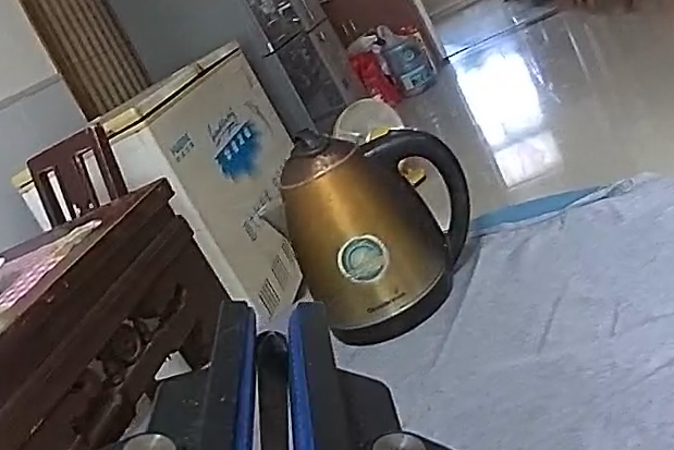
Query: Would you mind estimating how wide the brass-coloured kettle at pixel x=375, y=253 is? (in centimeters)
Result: I'd estimate 20.6 cm.
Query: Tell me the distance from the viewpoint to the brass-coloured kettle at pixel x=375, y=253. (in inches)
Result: About 26.7 in from the camera.
